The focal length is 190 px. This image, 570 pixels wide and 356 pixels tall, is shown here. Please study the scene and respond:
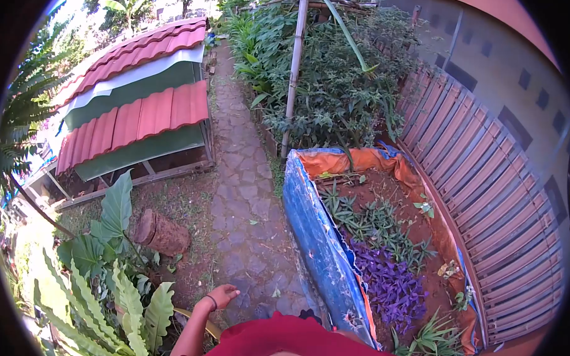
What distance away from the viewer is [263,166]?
2.26 metres

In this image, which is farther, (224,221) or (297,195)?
(224,221)

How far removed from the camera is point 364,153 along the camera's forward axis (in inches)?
69.27

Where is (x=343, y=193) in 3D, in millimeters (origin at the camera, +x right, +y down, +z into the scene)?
(526, 134, 1691)

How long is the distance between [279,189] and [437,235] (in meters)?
1.81

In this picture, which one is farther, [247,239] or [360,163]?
[360,163]

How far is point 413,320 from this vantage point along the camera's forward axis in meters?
0.97

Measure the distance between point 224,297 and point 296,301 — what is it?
1.14m

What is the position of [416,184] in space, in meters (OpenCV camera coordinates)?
(1.457, 0.061, 1.785)

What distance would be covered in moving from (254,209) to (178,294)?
1105 millimetres

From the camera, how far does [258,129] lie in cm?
283.1

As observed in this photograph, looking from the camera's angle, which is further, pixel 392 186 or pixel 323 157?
pixel 392 186

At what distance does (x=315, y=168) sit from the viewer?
1671 mm

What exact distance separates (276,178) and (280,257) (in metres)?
0.90

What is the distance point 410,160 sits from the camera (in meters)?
1.81

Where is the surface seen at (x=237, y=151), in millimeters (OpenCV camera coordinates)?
(-613, -342, 2451)

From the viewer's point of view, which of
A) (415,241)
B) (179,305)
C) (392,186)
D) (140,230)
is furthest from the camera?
(392,186)

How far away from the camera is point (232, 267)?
1.47 metres

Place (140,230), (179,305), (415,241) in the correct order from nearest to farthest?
1. (140,230)
2. (179,305)
3. (415,241)

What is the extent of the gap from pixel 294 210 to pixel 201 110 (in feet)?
3.57

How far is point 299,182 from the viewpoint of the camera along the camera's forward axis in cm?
144.4

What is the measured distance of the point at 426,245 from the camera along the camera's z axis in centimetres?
131.5

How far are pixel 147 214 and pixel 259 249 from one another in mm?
986
